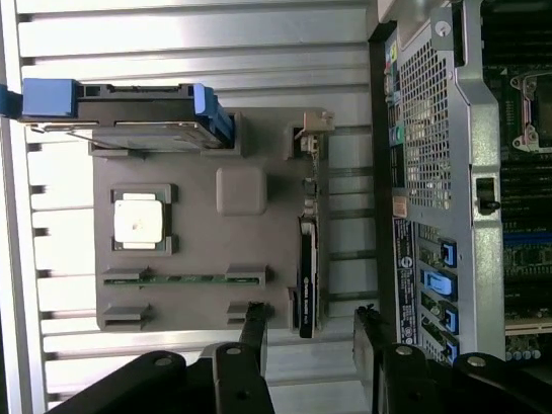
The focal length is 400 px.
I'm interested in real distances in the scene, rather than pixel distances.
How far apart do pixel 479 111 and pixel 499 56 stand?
19.2 cm

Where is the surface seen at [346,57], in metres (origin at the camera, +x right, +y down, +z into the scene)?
(0.067, -0.142, 0.371)

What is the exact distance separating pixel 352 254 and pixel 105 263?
23.1cm

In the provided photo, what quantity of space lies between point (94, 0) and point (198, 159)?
18.0 cm

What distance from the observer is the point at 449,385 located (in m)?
0.095

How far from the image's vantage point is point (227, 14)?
14.62 inches

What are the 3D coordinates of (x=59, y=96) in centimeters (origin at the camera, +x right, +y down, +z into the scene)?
(-11.7, -6.0, 21.7)

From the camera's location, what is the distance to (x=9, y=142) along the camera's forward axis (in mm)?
386

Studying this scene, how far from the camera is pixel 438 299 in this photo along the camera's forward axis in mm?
259

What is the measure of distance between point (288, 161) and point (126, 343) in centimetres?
23.4

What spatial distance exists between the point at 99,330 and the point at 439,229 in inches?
11.75

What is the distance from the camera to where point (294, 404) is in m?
0.389

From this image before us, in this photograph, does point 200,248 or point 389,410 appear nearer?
point 389,410

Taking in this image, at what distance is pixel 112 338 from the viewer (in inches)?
15.40

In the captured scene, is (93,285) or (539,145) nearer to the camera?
(539,145)

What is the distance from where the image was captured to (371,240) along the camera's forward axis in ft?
1.248

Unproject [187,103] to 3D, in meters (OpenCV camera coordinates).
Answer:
(-0.048, -0.057, 0.221)

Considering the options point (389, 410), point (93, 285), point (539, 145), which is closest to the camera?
point (389, 410)

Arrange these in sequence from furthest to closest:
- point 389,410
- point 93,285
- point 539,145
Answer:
point 93,285 → point 539,145 → point 389,410

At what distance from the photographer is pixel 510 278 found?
1.183 ft

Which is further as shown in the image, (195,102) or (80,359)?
(80,359)

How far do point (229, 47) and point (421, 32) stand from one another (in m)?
0.183

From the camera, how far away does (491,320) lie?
212 mm
